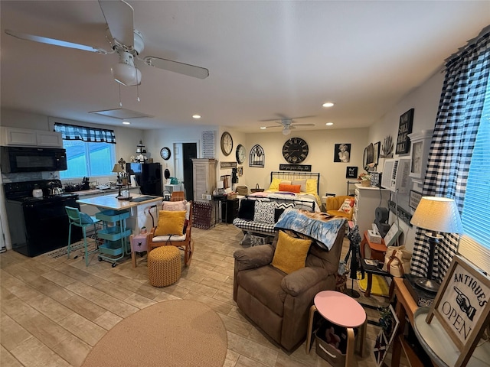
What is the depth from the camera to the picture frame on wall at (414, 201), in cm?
207.6
